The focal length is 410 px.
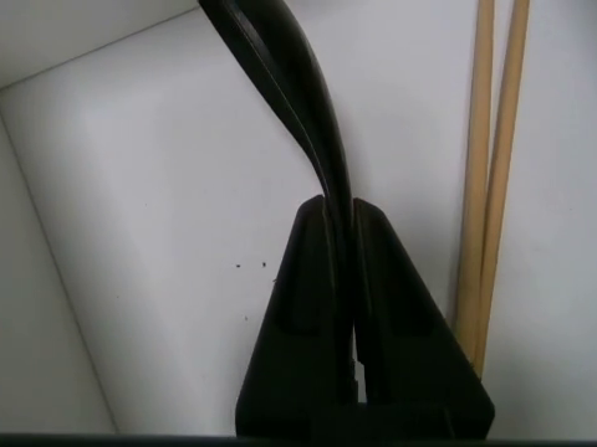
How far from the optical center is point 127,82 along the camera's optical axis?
0.580 ft

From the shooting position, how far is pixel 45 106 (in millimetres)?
178

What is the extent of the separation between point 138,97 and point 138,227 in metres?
0.056

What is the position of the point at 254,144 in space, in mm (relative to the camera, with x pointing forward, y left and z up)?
(170, 18, 33)

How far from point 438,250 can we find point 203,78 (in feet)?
0.393

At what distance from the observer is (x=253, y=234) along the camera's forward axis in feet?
0.555

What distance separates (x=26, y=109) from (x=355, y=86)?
0.142 metres

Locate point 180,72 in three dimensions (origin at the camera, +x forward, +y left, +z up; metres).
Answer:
(0.174, 0.050, 0.064)

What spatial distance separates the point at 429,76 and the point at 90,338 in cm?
17.5

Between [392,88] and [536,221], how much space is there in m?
0.076

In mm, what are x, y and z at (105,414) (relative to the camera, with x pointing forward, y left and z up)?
(166, 78, -77)

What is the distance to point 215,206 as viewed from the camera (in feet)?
0.566

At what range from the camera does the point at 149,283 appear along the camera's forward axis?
0.173m

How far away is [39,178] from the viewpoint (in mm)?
178

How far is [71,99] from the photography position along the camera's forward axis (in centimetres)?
17.7

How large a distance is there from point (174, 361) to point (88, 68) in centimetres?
12.9

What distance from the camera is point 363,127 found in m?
0.162

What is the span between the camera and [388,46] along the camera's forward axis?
16.4cm
